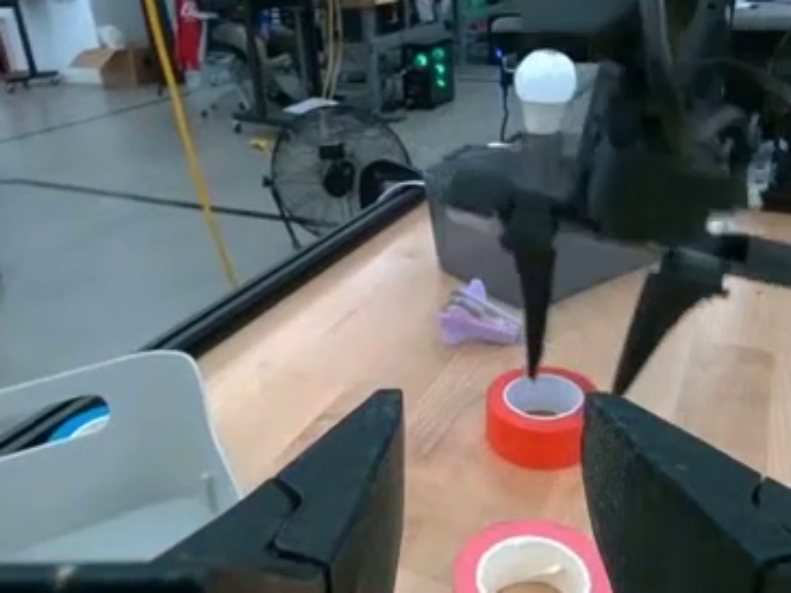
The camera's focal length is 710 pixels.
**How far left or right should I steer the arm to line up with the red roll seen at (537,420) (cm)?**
4.7 cm right

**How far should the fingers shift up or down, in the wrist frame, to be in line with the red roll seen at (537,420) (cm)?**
12.6 cm down

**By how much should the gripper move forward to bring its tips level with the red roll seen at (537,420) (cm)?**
about 21.3 cm

